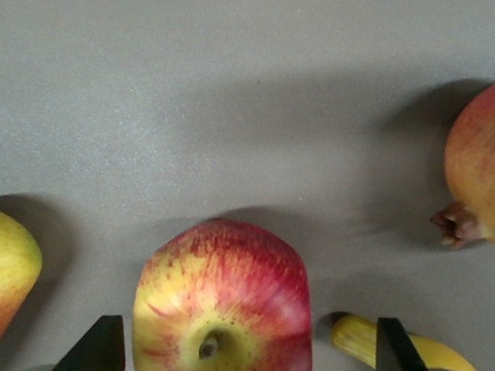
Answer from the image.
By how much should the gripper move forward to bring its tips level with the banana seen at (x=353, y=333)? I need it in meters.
0.028 m

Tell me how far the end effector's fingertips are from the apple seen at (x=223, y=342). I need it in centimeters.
2.4 cm

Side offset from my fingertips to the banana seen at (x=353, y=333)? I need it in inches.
right 1.8 in

